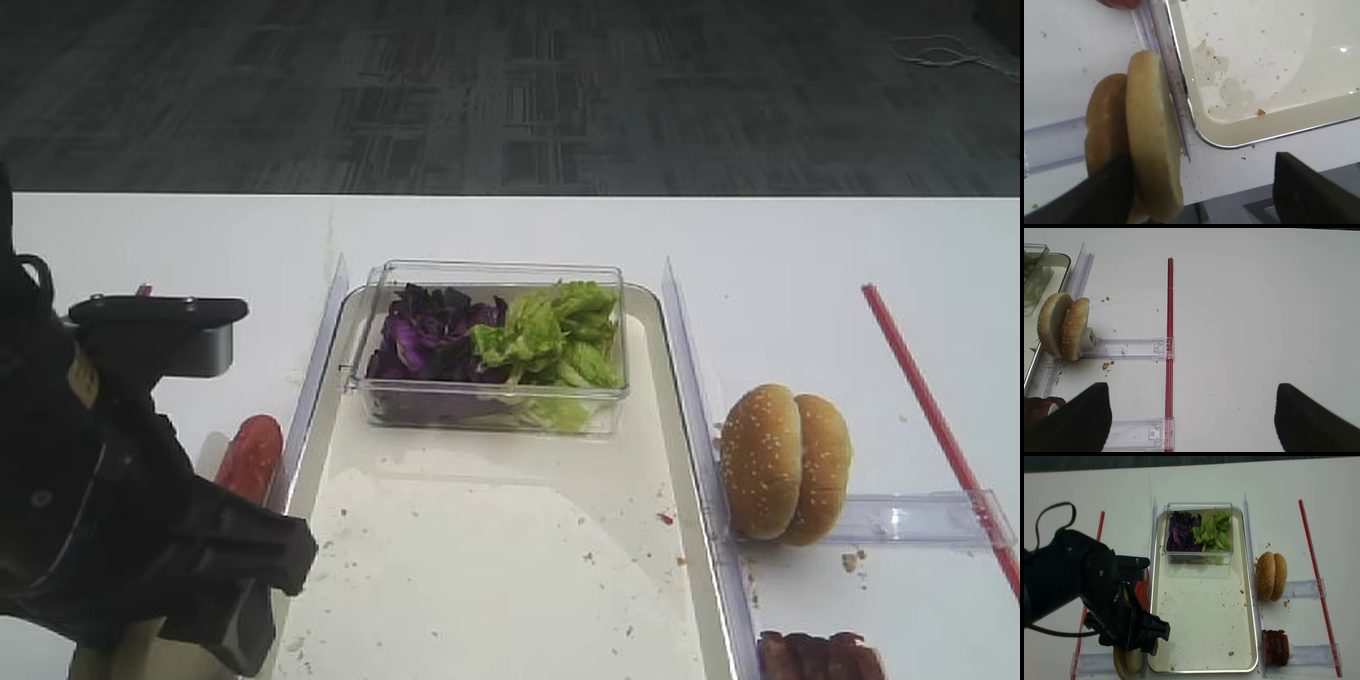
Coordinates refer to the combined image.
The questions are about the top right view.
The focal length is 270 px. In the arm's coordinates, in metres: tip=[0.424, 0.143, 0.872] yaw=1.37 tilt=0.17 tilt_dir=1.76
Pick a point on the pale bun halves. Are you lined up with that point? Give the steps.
Pale bun halves: at (1137, 162)
Where the gripper would land: (1182, 109)
Gap right in the picture ≈ -0.029 m
Gap up in the picture ≈ 0.006 m (as if seen from straight overhead; perspective puts the point's pixel below the landing spot)
Picture right, in the arm's axes = (cos(yaw), sin(yaw)) = (cos(1.37), sin(1.37)) = (0.199, 0.980)
Picture up, in the arm's axes = (-sin(yaw), cos(yaw)) = (-0.980, 0.199)
Move = gap right × picture right + gap up × picture up = -0.029 × (0.199, 0.980) + 0.006 × (-0.980, 0.199) = (-0.012, -0.027) m
New position = tip + move = (0.424, 0.143) + (-0.012, -0.027) = (0.412, 0.116) m
Distance to move = √((-0.012)² + (-0.027)²) = 0.030 m
Lined up (within 0.02 m)? 0.030 ≥ 0.02, so no
